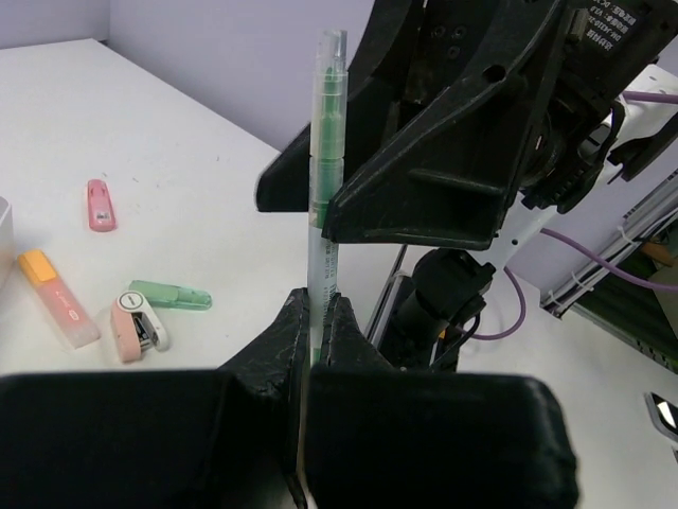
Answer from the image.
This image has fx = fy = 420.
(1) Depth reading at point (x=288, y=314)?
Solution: 12.2cm
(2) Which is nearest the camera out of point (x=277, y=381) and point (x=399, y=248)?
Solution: point (x=277, y=381)
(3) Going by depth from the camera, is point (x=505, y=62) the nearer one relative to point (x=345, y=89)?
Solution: nope
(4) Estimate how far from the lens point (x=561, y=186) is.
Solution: 27.4cm
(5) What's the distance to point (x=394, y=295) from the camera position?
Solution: 60.6cm
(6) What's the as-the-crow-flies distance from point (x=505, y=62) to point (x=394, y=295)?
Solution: 48.2cm
